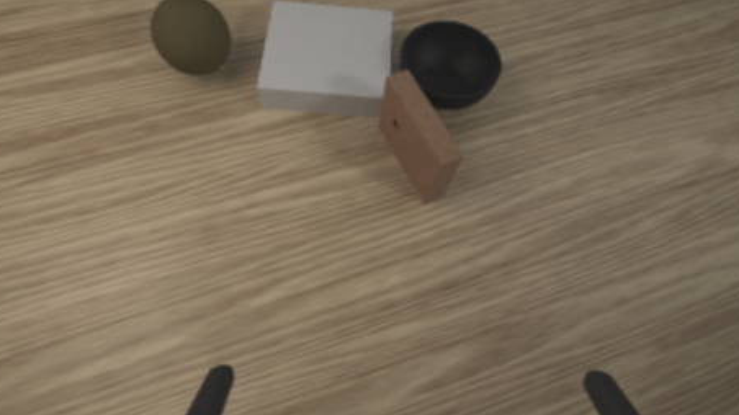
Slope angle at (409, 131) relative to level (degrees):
89
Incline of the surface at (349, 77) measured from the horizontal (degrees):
0
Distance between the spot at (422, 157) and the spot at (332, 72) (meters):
0.12
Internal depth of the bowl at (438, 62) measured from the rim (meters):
0.03
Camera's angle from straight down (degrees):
26
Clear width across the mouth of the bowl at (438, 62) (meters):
0.09
